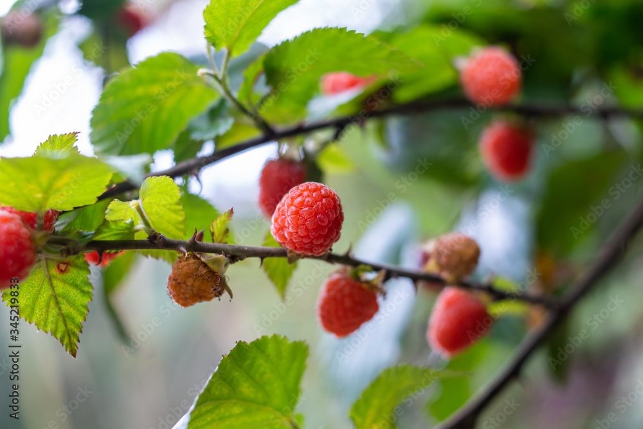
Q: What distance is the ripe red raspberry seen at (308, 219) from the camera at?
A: 15.6 centimeters
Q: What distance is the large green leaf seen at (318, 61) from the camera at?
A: 20.3 centimeters
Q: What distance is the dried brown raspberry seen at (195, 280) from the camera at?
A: 14.9 centimeters
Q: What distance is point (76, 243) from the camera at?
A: 14.7 centimeters
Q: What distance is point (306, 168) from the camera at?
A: 22.3 centimeters
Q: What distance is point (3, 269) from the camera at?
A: 13.4 centimeters
